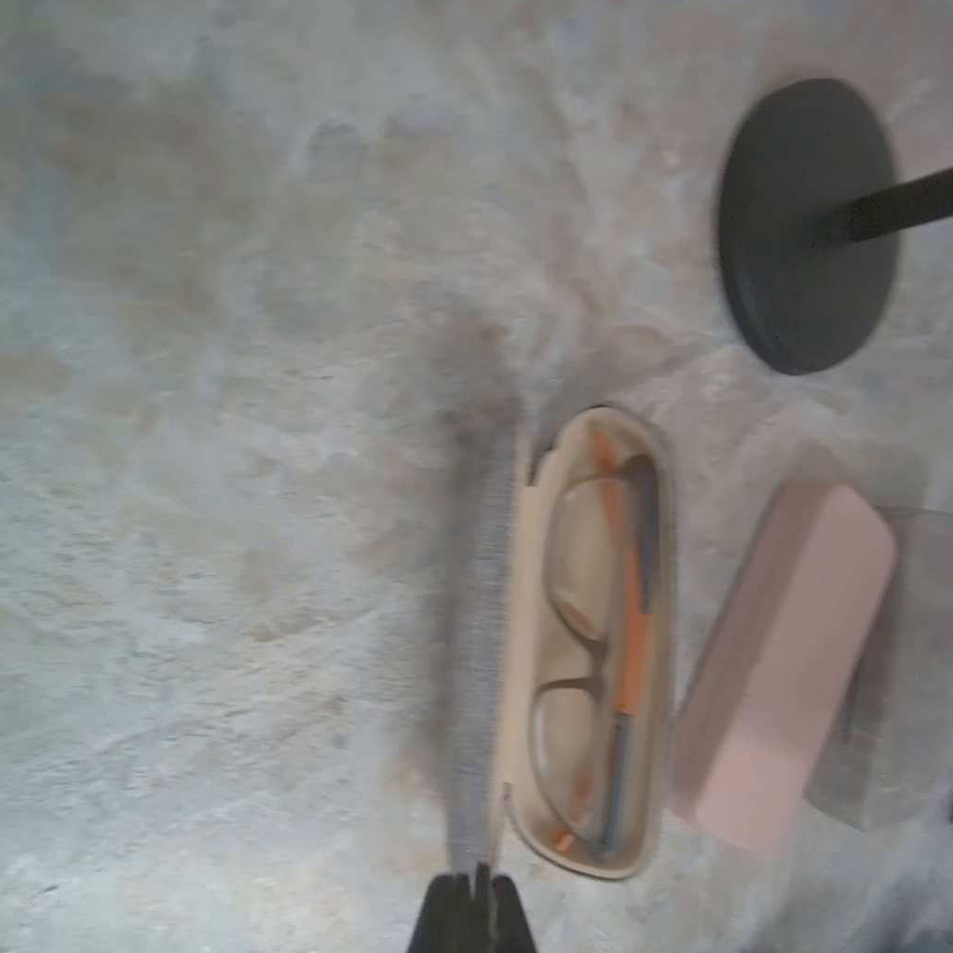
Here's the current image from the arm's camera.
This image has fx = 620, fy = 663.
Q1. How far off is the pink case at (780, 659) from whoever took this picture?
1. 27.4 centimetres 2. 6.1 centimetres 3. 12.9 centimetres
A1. 1. 27.4 centimetres

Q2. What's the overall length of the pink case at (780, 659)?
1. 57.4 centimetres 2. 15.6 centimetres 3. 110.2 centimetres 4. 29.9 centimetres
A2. 2. 15.6 centimetres

